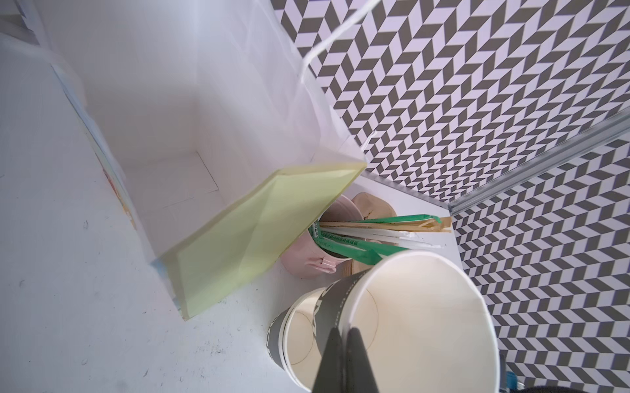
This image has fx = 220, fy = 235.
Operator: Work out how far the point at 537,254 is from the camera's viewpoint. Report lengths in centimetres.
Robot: 55.0 centimetres
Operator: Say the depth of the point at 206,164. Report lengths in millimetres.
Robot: 346 millimetres
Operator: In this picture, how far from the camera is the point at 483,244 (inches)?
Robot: 26.2 inches
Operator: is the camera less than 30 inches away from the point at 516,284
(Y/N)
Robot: Y
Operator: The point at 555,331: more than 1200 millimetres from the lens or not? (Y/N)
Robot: N
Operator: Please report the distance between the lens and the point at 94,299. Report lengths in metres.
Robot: 0.235 metres
